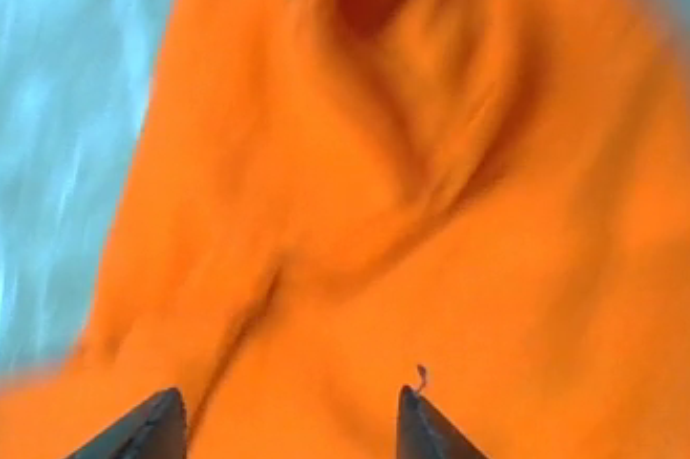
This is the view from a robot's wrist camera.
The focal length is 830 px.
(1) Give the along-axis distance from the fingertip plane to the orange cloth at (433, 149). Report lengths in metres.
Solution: 0.091 metres
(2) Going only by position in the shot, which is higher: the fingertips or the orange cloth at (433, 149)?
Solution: The orange cloth at (433, 149)
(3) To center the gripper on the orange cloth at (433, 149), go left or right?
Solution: Right
